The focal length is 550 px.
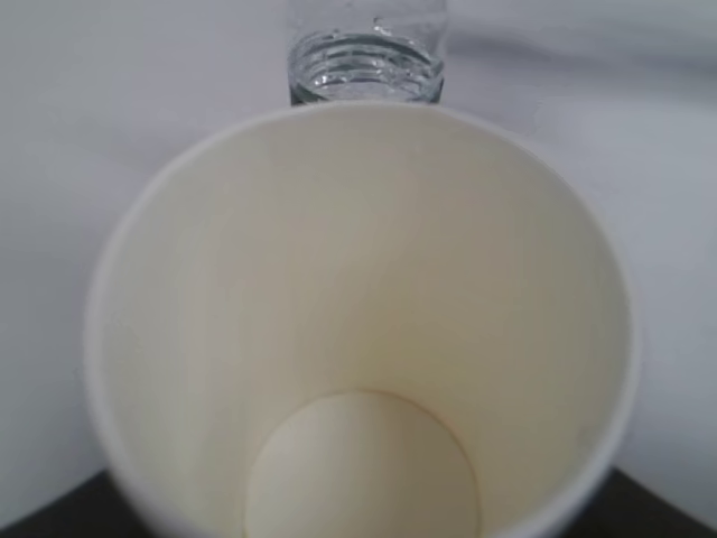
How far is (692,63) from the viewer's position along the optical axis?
39.4 centimetres

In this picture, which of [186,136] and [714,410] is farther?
[186,136]

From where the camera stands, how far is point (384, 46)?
0.654 feet

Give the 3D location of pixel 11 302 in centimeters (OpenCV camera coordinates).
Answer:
(-13.8, 2.0, 22.1)

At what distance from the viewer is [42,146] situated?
0.290 metres

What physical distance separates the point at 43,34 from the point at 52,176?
0.520 ft

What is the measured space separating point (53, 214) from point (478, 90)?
25.0cm

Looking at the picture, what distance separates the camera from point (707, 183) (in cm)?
29.5

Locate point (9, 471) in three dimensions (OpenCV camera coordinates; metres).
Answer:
(-0.111, 0.070, 0.176)

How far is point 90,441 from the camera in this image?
0.602 ft

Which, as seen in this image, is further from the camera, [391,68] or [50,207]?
[50,207]

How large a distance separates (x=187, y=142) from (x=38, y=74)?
0.122m

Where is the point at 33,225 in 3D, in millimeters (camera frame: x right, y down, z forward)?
(-147, -11, 251)

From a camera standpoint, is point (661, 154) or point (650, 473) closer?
point (650, 473)

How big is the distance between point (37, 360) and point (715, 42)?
0.491 m

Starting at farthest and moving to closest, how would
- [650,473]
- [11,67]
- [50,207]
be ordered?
[11,67] > [50,207] > [650,473]

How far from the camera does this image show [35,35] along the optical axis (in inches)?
14.62

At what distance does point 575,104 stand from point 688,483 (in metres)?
0.232

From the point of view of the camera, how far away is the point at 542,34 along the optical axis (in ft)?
1.343

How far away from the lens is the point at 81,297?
8.83 inches

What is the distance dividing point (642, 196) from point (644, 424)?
0.131 m

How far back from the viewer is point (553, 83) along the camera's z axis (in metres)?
0.360

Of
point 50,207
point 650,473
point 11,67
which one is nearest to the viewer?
point 650,473
